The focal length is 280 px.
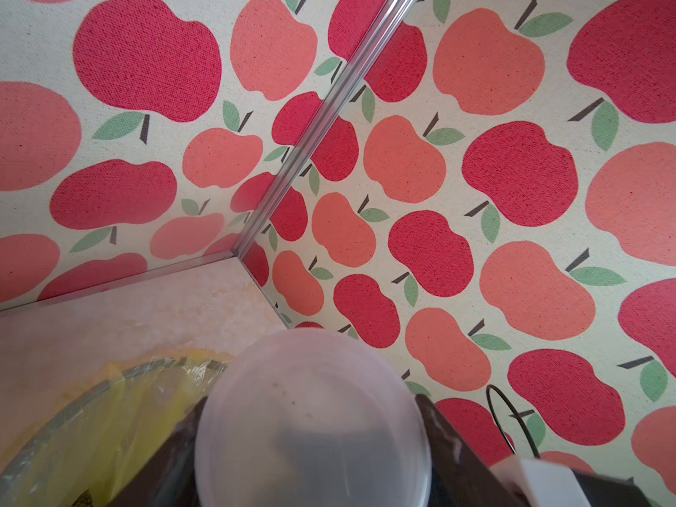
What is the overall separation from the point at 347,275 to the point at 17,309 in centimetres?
61.7

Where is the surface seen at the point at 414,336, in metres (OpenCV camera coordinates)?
(0.172, 0.178, 0.674)

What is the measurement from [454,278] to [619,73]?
38.4cm

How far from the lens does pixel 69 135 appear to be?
0.31 m

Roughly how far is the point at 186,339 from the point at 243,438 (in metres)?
0.56

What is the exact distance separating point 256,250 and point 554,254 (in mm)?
697

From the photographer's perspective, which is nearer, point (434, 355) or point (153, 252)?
point (153, 252)

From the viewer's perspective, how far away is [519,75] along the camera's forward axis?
0.51m

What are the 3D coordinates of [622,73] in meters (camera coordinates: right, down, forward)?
(0.423, -0.253, 0.461)

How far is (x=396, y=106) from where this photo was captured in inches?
23.74

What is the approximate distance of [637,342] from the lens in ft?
1.69

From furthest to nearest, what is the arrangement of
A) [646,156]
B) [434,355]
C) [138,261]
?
[434,355] → [138,261] → [646,156]

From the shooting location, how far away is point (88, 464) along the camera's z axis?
0.21 m

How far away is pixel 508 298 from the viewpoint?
579mm

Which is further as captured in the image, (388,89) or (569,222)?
(388,89)

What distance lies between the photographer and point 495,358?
0.61 meters

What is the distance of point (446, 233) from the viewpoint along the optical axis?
1.984ft
